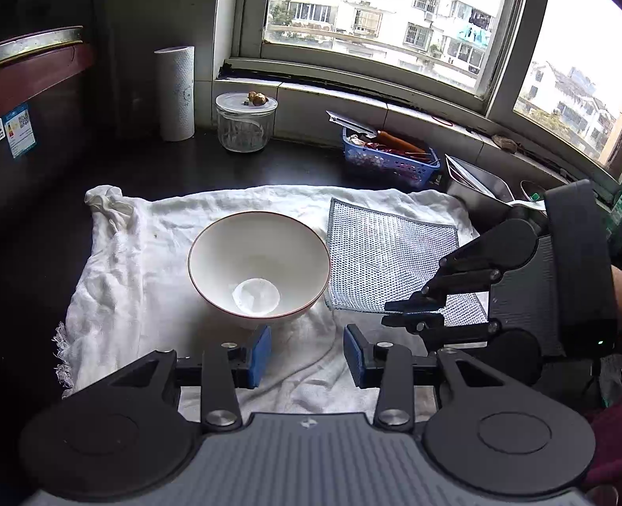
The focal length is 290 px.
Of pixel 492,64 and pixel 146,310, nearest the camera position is pixel 146,310.
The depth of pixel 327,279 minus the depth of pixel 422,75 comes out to -0.271 metres.
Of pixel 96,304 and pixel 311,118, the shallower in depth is pixel 96,304.
